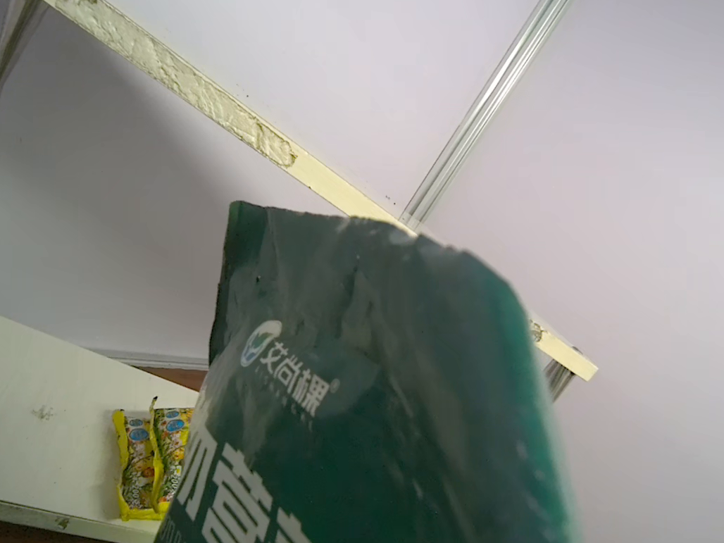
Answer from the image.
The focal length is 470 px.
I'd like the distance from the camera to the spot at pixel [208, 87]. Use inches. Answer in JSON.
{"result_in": 9.9}

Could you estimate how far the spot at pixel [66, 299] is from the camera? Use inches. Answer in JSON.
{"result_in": 20.4}

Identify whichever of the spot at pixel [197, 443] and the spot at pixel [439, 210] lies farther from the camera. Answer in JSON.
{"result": "spot at pixel [439, 210]"}

